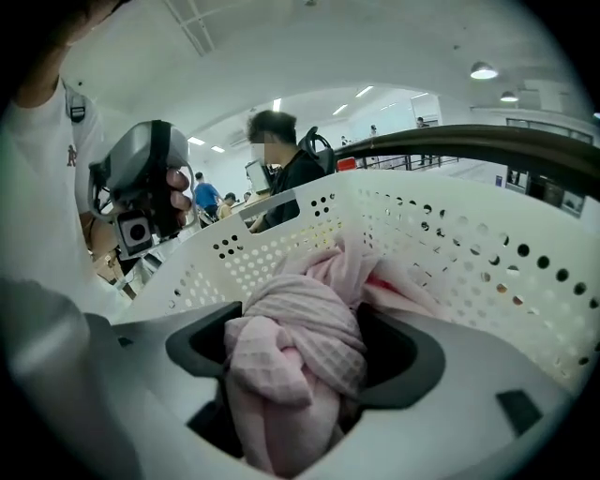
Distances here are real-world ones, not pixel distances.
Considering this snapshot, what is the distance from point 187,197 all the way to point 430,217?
226mm

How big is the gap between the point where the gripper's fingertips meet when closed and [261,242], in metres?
0.113

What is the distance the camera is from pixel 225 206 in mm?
2433

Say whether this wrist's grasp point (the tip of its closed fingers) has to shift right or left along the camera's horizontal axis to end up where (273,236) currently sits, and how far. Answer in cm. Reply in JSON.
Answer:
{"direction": "left", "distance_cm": 3.3}

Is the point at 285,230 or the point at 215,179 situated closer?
the point at 285,230

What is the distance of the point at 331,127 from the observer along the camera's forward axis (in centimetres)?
487.8

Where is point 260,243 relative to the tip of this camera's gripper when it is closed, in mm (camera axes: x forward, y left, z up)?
(92, 52, 42)

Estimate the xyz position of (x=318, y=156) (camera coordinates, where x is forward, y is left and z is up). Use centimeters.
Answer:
(60.6, -8.1, 37.4)

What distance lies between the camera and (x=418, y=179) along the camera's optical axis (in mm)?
99

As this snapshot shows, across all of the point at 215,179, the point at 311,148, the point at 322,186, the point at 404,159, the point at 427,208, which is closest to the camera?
the point at 427,208

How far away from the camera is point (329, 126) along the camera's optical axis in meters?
4.873

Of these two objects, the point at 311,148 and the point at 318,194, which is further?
the point at 311,148

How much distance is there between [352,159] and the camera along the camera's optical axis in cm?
21.7

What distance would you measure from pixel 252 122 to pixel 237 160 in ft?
20.404

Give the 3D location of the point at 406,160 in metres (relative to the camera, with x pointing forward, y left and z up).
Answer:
(2.845, -2.685, 1.915)

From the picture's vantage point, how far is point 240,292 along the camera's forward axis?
209mm

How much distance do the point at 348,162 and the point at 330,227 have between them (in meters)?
0.117

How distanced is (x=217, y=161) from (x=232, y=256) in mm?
7204

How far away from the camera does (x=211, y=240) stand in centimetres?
17.8

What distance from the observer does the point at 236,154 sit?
5.417 m

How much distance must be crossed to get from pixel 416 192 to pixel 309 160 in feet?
1.823

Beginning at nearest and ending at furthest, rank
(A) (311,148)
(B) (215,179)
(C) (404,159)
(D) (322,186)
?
(D) (322,186) → (A) (311,148) → (C) (404,159) → (B) (215,179)

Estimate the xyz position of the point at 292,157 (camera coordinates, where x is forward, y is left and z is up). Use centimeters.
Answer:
(63.6, 3.9, 38.6)

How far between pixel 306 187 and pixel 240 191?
631.7 centimetres

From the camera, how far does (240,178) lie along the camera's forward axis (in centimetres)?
560.3

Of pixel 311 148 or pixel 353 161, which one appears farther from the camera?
pixel 311 148
